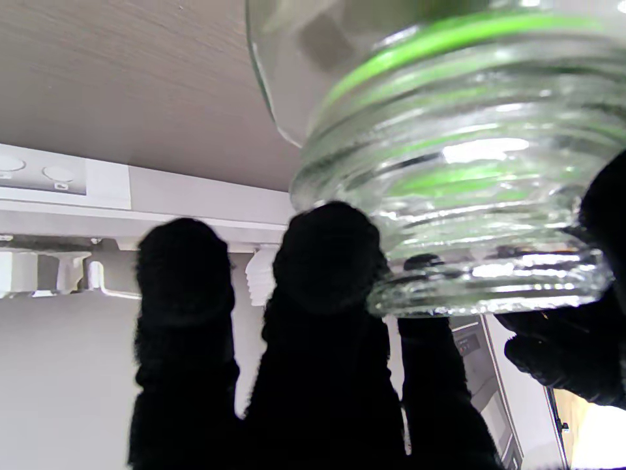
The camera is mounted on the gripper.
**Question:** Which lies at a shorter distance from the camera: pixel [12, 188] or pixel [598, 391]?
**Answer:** pixel [598, 391]

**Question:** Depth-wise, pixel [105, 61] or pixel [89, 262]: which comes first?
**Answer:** pixel [105, 61]

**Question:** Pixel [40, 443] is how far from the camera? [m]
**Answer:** approx. 0.295m

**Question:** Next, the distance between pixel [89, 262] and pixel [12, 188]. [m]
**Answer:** approx. 0.095m

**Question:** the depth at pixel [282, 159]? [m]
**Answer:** approx. 0.447m

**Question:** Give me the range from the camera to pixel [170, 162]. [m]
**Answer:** approx. 0.430m

